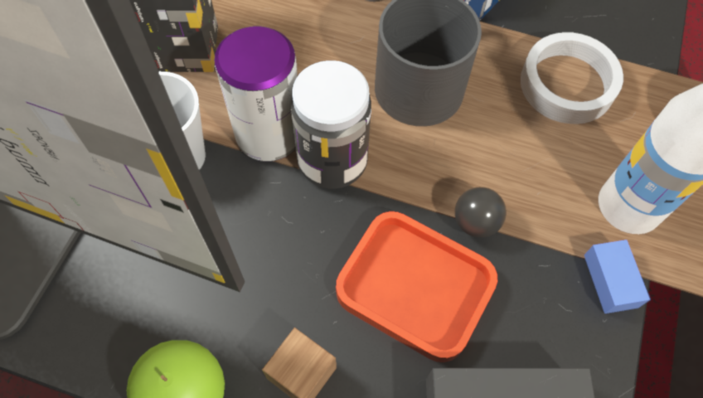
Question: Please verify whether the lens is less than 1000mm from the can @ (259, 90).
Answer: Yep

Question: Please verify whether the lens is less than 1000mm from the ball @ (480, 211).
Answer: Yep

Question: Please verify whether the lens is less than 1000mm from the point at (276, 367).
Answer: Yep

Question: Please verify whether the lens is less than 300mm from the block @ (616, 276).
Answer: Nope

Question: Please verify whether the lens is less than 200mm from the point at (170, 203).
Answer: Nope

